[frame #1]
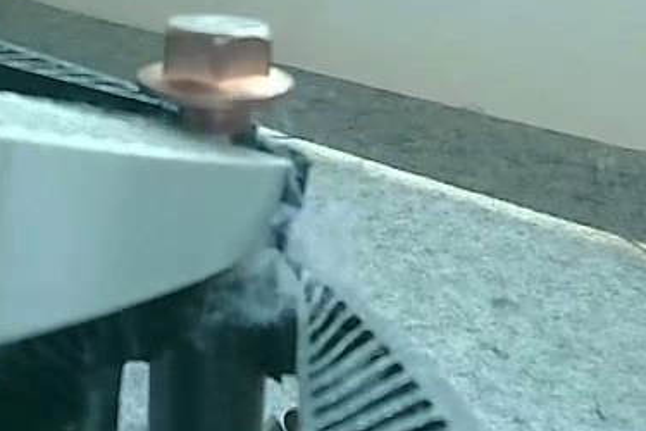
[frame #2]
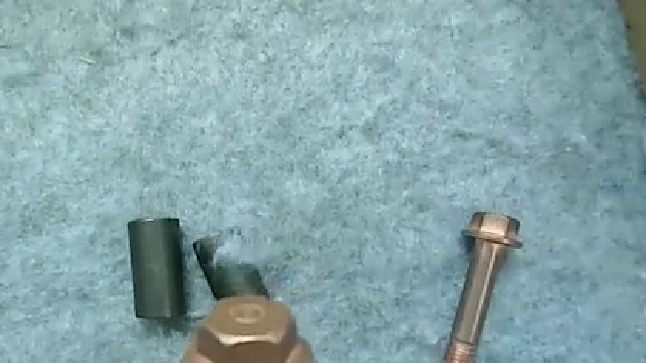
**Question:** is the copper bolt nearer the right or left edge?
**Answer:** Right.

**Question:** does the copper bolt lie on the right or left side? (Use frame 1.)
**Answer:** Left.

